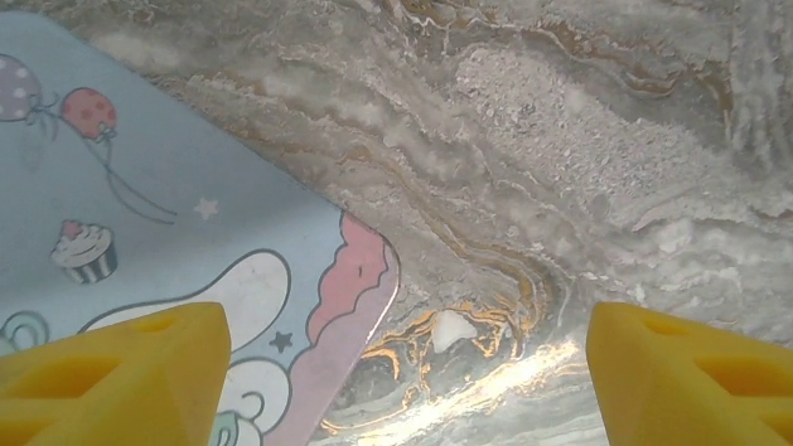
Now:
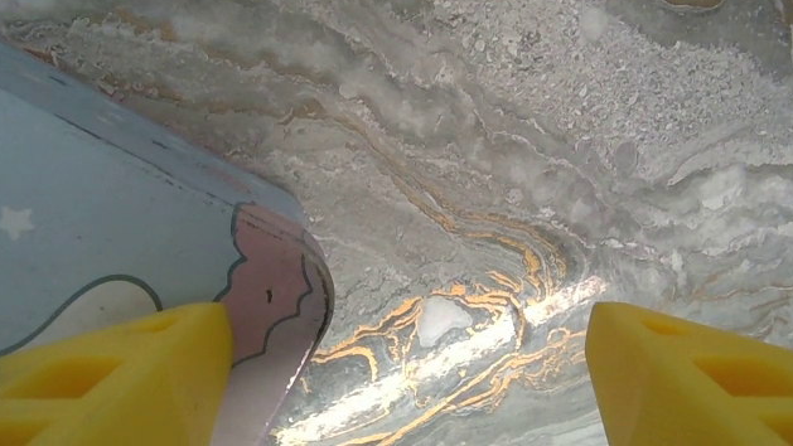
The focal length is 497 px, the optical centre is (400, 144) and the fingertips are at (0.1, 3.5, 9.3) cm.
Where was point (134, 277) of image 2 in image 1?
[275, 251]
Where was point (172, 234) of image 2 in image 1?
[302, 224]
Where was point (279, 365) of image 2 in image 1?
[363, 321]
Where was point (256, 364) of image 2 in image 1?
[348, 319]
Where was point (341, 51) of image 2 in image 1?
[386, 110]
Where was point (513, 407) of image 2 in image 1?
[507, 411]
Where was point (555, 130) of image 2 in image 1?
[545, 181]
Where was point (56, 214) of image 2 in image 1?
[232, 205]
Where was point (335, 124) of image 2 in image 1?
[379, 166]
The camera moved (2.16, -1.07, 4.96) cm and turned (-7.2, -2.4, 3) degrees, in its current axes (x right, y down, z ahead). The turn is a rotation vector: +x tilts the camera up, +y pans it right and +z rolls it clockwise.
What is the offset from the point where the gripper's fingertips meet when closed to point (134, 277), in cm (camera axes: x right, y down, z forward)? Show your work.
In image 1: (275, 251)
Lens distortion: small
With the camera's turn undone = (275, 251) rotated by (7.2, 2.4, -3) degrees = (303, 192)
Parallax in x = 303 - 134 = 169 px
Pixels from centre = 303 - 400 = -97 px
Depth = (focal length * move right - pixels from centre * move ahead) / parallax = (497 * 2.16 - (-97) * 4.96) / 169 = (1073.52 - (-481.12)) / 169 = 1554.64 / 169 = 9.2 cm
Right of the camera = (x - centre x) * depth / focal length = (134 - 400) * 9.2 / 497 = -4.9 cm
Down from the camera = (y - centre y) * depth / focal length = (277 - 144) * 9.2 / 497 = 2.5 cm
From the fingertips = (right, down, depth) - fingertips = (-4.9, 2.5, 9.2) - (0.1, 3.5, 9.3) = (-5.0, -1.0, -0.1) cm
Between the fingers? no
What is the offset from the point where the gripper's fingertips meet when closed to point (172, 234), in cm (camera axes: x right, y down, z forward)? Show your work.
In image 1: (302, 224)
Lens distortion: small
With the camera's turn undone = (302, 224) rotated by (7.2, 2.4, -3) degrees = (327, 165)
Parallax in x = 327 - 172 = 155 px
Pixels from centre = 327 - 400 = -73 px
Depth = (focal length * move right - pixels from centre * move ahead) / parallax = (497 * 2.16 - (-73) * 4.96) / 155 = (1073.52 - (-362.08)) / 155 = 1435.6 / 155 = 9.3 cm
Right of the camera = (x - centre x) * depth / focal length = (172 - 400) * 9.3 / 497 = -4.3 cm
Down from the camera = (y - centre y) * depth / focal length = (234 - 144) * 9.3 / 497 = 1.7 cm
From the fingertips = (right, down, depth) - fingertips = (-4.3, 1.7, 9.3) - (0.1, 3.5, 9.3) = (-4.4, -1.8, 0.0) cm
Between the fingers? maybe
